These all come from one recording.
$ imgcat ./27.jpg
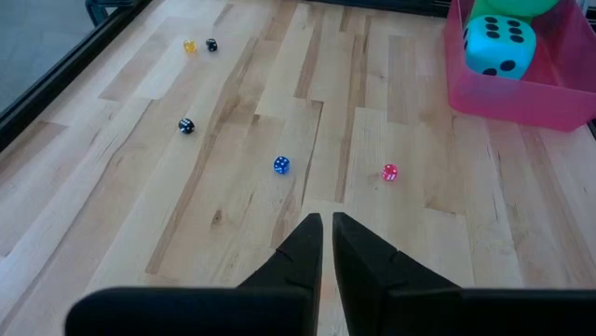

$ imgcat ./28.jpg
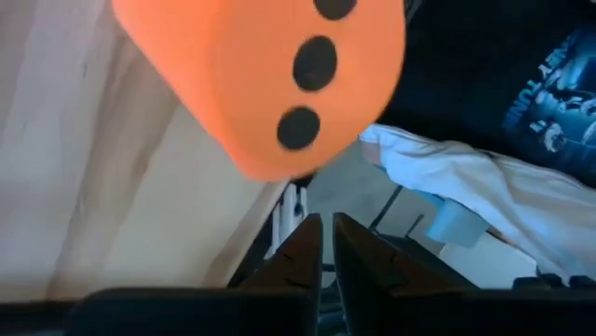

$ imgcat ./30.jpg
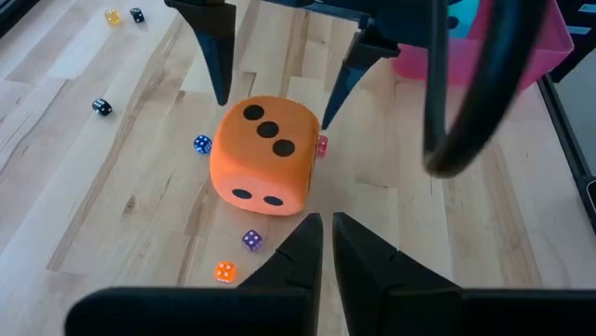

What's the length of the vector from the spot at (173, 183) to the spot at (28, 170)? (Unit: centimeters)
15.3
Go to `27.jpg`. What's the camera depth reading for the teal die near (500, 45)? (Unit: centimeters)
37.5
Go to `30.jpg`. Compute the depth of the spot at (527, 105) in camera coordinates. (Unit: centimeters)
36.9
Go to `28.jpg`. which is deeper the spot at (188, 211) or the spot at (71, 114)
spot at (188, 211)
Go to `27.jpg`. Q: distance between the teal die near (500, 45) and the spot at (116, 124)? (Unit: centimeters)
49.6
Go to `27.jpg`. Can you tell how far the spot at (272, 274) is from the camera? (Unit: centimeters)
6.1
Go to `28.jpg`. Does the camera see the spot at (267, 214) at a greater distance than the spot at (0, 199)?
yes
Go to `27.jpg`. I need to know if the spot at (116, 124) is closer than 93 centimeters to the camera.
yes
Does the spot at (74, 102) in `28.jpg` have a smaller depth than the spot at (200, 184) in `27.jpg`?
yes
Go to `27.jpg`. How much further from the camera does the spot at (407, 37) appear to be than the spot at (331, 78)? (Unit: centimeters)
7.3
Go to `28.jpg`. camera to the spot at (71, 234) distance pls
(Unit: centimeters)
16.1
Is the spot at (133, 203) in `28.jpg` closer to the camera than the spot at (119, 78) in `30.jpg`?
yes
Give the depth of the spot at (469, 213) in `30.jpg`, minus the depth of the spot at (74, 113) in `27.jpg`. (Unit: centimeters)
-9.8
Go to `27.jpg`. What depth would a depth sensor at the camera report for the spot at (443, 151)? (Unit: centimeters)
37.5
